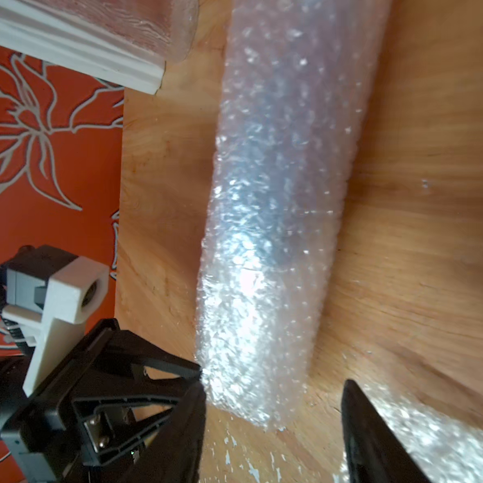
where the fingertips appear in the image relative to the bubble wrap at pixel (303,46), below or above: Below
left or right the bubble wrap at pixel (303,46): Right
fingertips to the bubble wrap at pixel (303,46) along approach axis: 75 mm
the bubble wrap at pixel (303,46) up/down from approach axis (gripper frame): Up 104 mm
